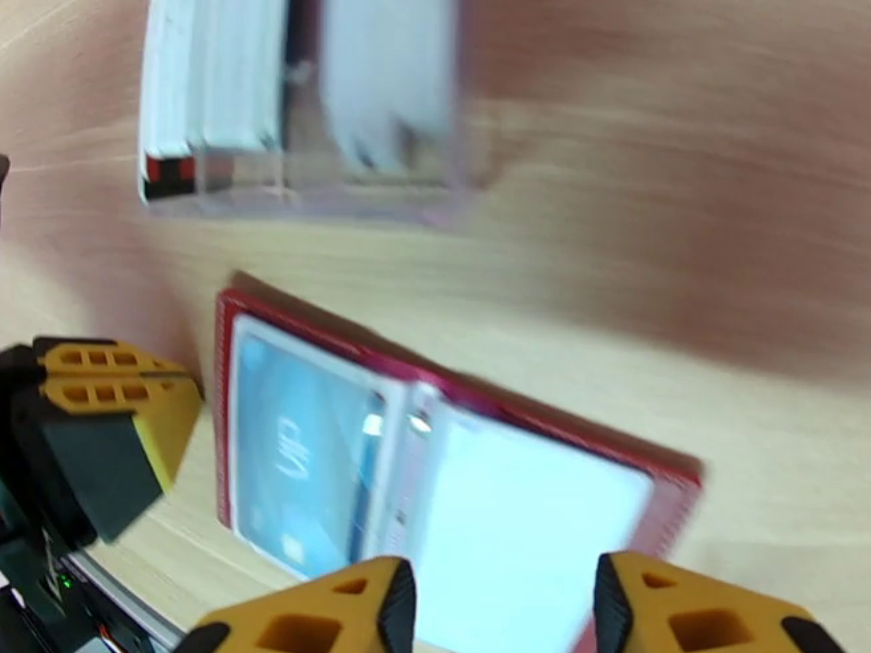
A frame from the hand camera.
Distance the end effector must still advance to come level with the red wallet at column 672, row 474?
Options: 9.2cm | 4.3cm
4.3cm
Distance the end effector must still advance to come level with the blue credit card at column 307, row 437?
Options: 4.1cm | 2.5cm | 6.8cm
6.8cm
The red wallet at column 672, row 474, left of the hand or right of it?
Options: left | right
right
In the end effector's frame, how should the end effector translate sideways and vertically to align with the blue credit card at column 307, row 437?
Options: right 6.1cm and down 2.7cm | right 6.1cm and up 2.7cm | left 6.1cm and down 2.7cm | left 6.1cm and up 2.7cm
left 6.1cm and down 2.7cm
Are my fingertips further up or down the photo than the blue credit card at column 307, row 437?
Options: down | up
down
